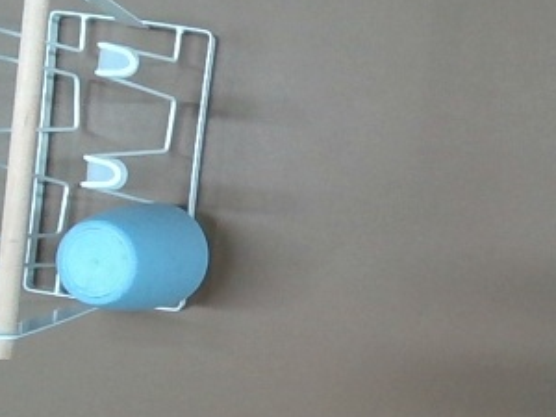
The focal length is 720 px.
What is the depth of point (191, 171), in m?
0.590
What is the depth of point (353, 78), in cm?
58.3
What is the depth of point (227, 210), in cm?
59.2
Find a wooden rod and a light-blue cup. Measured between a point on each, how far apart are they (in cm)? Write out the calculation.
Wooden rod: at (34, 30), depth ≈ 41.3 cm
Light-blue cup: at (141, 254), depth ≈ 44.6 cm
Gap across the image ≈ 14.0 cm
Depth gap = 44.6 - 41.3 = 3.3 cm
Total distance = √(gap across the image² + depth gap²) = √(14.0² + 3.3²) = 14.4 cm
